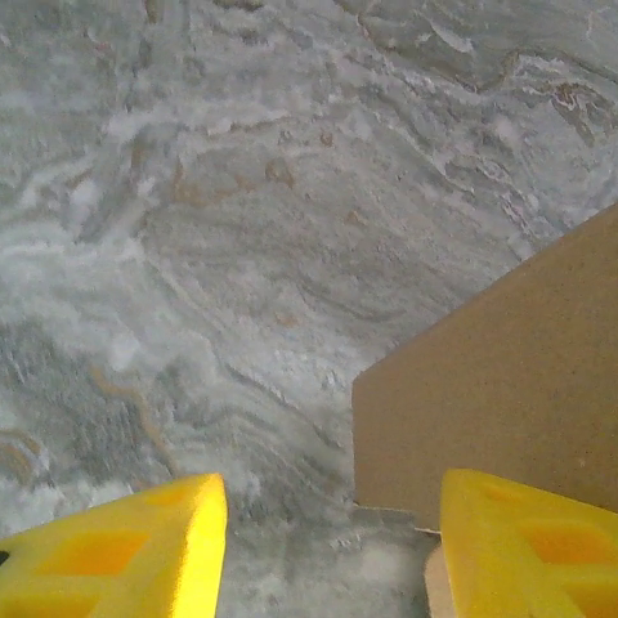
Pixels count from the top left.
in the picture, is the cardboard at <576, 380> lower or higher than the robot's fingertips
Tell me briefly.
In the picture, the cardboard at <576, 380> appears higher than the robot's fingertips.
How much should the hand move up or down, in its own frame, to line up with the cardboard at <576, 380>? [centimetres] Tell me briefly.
Move 2.1cm up.
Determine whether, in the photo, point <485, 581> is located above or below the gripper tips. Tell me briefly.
In the photo, point <485, 581> is below the gripper tips.
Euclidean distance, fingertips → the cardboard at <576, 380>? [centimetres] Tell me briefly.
Around 5.0cm to the cardboard at <576, 380>.
